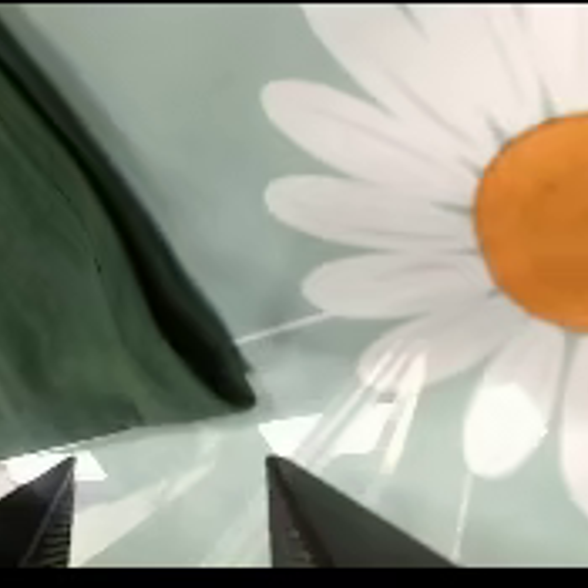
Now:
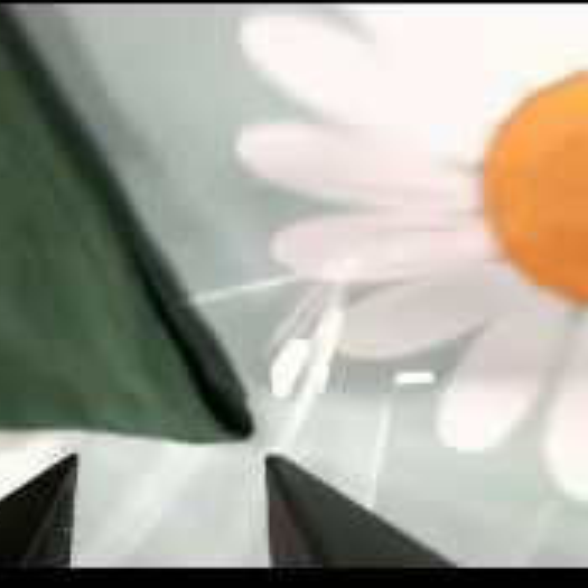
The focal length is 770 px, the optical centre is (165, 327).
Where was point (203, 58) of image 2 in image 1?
[232, 128]
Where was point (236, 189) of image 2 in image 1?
[268, 238]
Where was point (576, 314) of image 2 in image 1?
[570, 340]
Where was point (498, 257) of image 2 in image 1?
[494, 290]
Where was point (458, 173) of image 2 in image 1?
[455, 215]
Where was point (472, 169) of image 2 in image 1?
[466, 211]
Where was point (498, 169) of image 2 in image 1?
[484, 213]
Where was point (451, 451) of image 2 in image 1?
[479, 476]
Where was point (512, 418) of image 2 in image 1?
[529, 441]
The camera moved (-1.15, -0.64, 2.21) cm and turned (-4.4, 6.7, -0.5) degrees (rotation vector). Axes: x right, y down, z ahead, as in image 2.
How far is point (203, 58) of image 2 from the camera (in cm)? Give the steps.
Match in image 1: (232, 128)
Lens distortion: small
With the camera's turn undone = (232, 128) rotated by (4.4, -6.7, 0.5) degrees = (144, 64)
Parallax in x = 144 - 203 = -59 px
Pixels from centre = 144 - 165 = -21 px
Depth = (focal length * move right - pixels from centre * move ahead) / parallax = (770 * (-1.15) - (-21) * 2.21) / (-59) = (-885.5 - (-46.41)) / (-59) = -839.09 / (-59) = 14.2 cm
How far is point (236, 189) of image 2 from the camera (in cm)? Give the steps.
Match in image 1: (268, 238)
Lens distortion: small
With the camera's turn undone = (268, 238) rotated by (4.4, -6.7, 0.5) degrees = (179, 179)
Parallax in x = 179 - 236 = -57 px
Pixels from centre = 179 - 165 = 14 px
Depth = (focal length * move right - pixels from centre * move ahead) / parallax = (770 * (-1.15) - 14 * 2.21) / (-57) = (-885.5 - 30.94) / (-57) = -916.44 / (-57) = 16.1 cm
